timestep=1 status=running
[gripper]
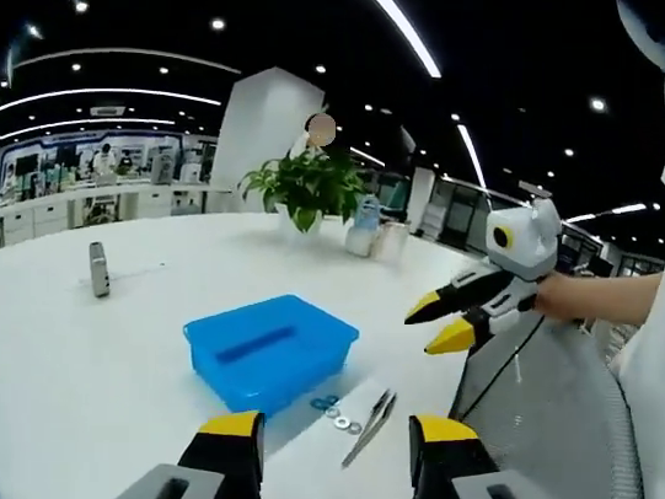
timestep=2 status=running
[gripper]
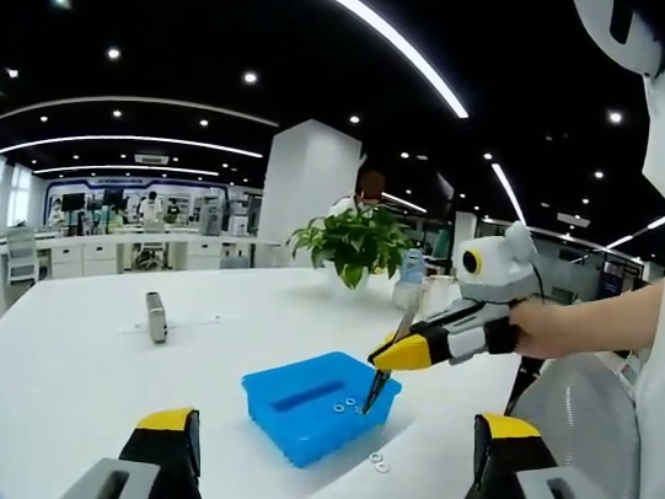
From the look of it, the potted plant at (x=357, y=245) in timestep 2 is 75 centimetres from the camera.
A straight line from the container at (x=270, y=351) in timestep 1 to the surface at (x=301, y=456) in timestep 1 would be 15 centimetres long.
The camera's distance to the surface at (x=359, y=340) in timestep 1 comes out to 37 centimetres.
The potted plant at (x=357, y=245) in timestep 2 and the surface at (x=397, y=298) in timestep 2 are 26 centimetres apart.
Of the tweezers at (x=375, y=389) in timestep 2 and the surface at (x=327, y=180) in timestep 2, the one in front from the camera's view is the tweezers at (x=375, y=389) in timestep 2.
